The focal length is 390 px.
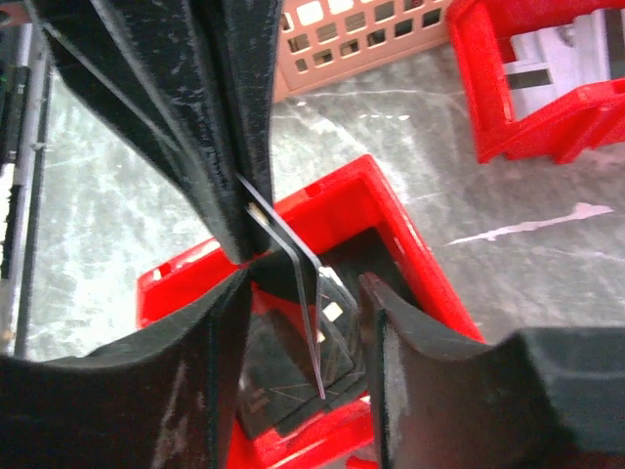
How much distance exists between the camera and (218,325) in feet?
0.342

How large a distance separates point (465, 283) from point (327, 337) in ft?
0.307

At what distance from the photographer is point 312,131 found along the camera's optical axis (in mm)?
299

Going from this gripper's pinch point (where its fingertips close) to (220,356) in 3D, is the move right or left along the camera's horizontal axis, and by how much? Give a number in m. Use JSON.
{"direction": "left", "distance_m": 0.025}

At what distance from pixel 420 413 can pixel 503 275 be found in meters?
0.202

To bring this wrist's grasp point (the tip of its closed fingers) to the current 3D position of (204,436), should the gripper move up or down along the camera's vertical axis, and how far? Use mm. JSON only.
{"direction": "down", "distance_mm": 32}

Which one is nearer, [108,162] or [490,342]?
[490,342]

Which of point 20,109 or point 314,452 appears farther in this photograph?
point 20,109

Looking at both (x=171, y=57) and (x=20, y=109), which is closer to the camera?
(x=171, y=57)

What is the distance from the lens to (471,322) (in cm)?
16.5

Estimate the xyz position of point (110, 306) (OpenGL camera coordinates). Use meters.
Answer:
(-0.161, -0.057, -0.293)

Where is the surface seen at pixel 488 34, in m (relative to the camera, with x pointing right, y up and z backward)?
(0.106, 0.124, -0.239)

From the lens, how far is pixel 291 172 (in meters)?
0.293

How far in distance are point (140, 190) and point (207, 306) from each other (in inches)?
9.84

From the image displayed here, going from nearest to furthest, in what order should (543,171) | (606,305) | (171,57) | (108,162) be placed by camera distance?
(171,57) → (606,305) → (543,171) → (108,162)

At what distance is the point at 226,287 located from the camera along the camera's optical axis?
0.412ft

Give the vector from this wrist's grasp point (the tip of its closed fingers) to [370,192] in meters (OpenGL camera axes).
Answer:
(0.029, 0.036, -0.046)

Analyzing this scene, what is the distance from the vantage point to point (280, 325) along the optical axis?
0.134 meters

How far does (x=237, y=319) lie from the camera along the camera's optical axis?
0.425ft

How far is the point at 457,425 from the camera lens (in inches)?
2.17

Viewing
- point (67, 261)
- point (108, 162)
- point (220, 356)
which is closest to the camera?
point (220, 356)

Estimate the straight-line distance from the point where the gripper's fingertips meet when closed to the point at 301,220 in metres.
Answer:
0.063

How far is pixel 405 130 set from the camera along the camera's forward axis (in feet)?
0.928

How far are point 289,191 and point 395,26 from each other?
0.143 meters

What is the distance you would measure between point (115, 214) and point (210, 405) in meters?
0.269

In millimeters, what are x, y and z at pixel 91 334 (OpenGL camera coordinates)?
(-174, -78, -290)

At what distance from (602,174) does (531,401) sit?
10.59 inches
